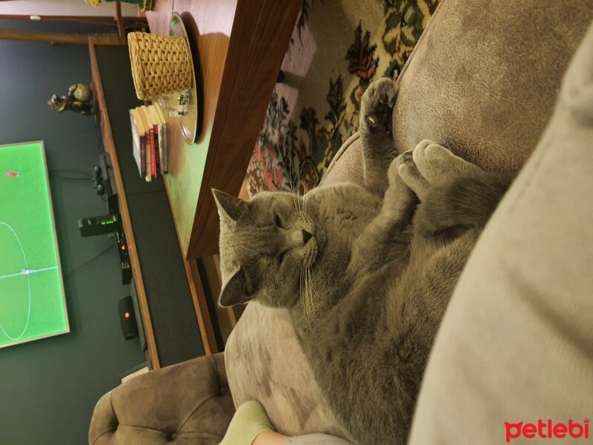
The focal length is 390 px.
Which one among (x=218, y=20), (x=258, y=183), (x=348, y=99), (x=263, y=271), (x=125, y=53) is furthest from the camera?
(x=125, y=53)

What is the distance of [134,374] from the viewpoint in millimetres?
2342

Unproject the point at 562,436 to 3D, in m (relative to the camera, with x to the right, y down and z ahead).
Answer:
(0.18, 0.15, 0.27)

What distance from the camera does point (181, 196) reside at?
196 cm

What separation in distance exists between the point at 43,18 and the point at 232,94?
2.78m

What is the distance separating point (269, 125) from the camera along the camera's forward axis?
2125 mm

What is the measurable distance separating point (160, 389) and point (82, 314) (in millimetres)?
1524

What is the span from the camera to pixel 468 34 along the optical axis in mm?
604

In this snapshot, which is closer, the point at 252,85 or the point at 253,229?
the point at 253,229

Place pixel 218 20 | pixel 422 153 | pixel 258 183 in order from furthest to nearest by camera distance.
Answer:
pixel 258 183, pixel 218 20, pixel 422 153

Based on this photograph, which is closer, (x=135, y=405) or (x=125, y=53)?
(x=135, y=405)

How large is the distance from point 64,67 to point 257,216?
3375 mm

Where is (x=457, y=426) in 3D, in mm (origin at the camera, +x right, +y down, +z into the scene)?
(128, 162, 307)

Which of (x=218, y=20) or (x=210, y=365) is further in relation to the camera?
(x=210, y=365)

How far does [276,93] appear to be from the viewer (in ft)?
6.62

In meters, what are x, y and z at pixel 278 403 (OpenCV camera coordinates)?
(-0.06, 0.58, 1.23)

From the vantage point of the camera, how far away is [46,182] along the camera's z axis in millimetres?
3027

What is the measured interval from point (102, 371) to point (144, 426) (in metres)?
1.38

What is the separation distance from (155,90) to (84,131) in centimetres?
245

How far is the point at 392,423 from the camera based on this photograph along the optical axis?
65 cm

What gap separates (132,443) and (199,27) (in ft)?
5.19

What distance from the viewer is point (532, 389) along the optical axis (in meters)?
0.28

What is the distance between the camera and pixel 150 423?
154 cm
